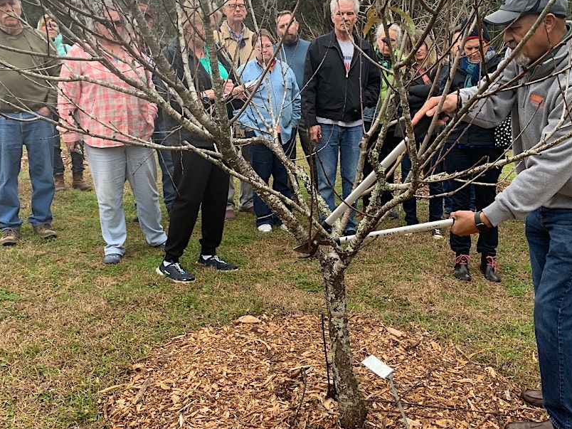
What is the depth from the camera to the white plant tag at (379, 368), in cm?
270.1
